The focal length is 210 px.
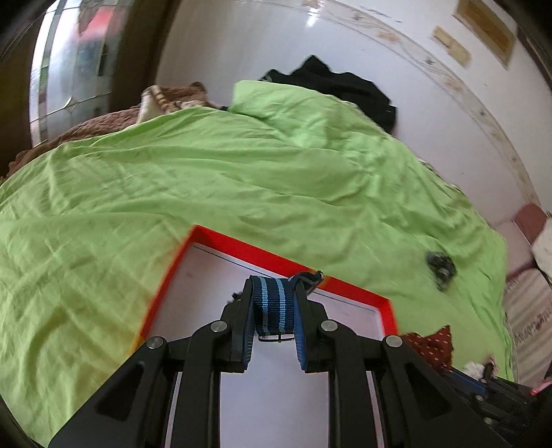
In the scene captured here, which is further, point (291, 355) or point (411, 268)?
point (411, 268)

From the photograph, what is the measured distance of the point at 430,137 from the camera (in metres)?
0.584

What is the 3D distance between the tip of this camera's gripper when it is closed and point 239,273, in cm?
8.6

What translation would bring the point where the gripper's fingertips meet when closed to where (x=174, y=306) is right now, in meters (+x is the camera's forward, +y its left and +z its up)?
(0.023, 0.082, -0.028)

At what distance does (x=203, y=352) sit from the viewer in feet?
0.202

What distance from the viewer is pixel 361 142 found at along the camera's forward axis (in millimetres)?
451

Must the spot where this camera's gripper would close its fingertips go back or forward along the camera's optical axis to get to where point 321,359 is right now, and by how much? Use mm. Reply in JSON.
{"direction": "back", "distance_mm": 66}

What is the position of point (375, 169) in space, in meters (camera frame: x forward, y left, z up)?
(0.435, -0.233, 0.142)

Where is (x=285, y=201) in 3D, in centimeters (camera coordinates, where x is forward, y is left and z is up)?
(33.6, -1.7, 4.7)

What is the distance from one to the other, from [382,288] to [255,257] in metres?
0.219

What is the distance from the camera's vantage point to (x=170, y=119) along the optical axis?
324mm

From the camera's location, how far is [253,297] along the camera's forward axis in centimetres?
10.2

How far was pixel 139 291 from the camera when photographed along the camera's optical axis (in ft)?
0.493

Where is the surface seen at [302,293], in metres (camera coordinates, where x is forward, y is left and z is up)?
(0.103, -0.014, -0.031)

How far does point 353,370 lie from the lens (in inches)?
2.08

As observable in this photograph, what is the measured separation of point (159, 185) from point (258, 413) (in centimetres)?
27.8

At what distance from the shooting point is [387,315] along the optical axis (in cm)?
23.9

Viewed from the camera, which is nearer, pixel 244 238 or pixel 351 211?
pixel 244 238

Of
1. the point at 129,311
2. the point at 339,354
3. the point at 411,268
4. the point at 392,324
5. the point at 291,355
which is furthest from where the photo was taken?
the point at 411,268

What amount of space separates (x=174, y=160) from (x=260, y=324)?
28.9 centimetres

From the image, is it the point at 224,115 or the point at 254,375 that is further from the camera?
the point at 224,115

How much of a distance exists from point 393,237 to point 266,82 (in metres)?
0.487

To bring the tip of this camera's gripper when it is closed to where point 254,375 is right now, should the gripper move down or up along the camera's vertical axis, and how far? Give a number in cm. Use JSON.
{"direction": "down", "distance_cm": 8.4}

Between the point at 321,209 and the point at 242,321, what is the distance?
12.13 inches

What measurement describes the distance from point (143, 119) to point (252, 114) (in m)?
0.259

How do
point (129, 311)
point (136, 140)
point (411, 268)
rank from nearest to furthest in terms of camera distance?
point (129, 311), point (136, 140), point (411, 268)

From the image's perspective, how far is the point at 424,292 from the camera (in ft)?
1.127
